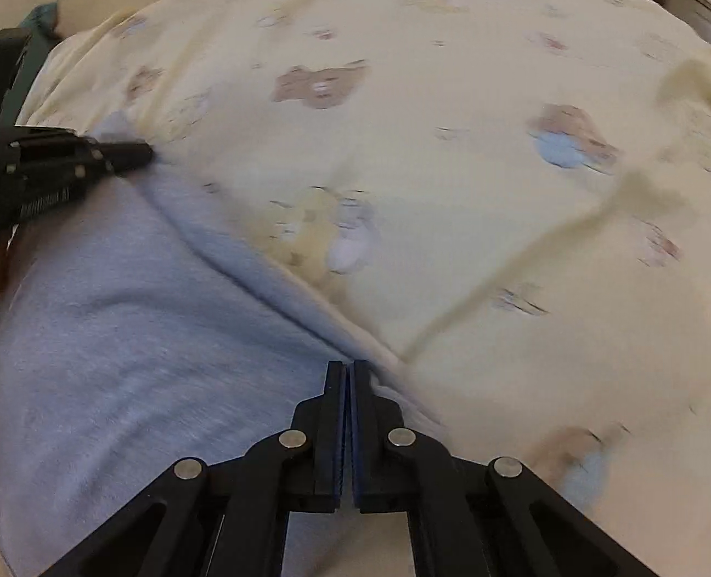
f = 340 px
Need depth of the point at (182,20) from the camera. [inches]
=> 12.0 in
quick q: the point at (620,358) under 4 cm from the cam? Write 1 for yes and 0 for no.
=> 0
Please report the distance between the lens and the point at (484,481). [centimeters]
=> 6.5 cm
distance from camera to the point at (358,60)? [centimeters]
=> 19.2 cm
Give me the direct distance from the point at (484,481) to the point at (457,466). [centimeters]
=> 0.8 cm
